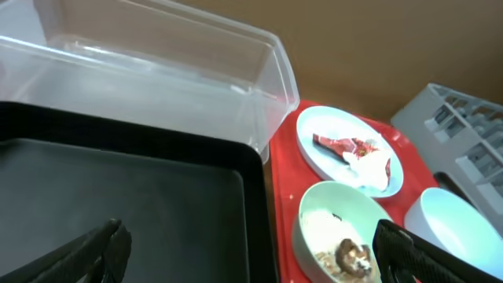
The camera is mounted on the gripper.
- How far forward until the jaws are level with the black tray seen at (x=93, y=169) in m?
= 0.145
- Does the black tray seen at (x=93, y=169) appear on the left or right relative to the tool tip?
= left
- How far is it, along the gripper's heading, from the fingertips to the red tray seen at (x=294, y=176) in m?
= 0.215
- Where is the red tray seen at (x=294, y=176) left-right relative to the gripper fingers, and how far in m?
= 0.057 right
- If we only count the gripper's forward direction, how far is the pale green bowl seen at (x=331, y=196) from the fingertips in m?
= 0.172
